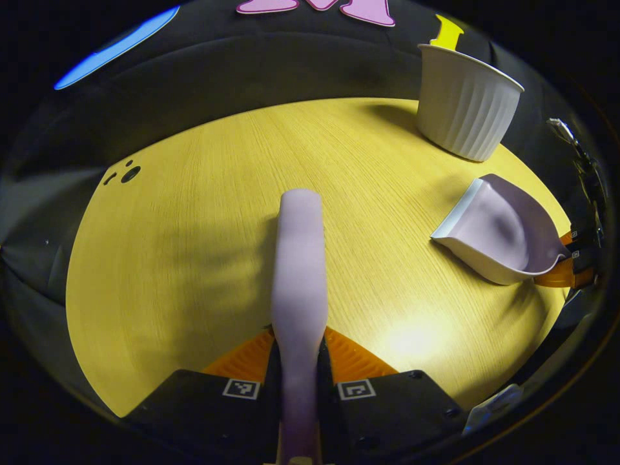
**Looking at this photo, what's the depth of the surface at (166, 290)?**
17.9 centimetres, roughly.

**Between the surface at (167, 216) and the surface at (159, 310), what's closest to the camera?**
The surface at (159, 310) is nearer.

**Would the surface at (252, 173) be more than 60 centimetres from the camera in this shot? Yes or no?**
No

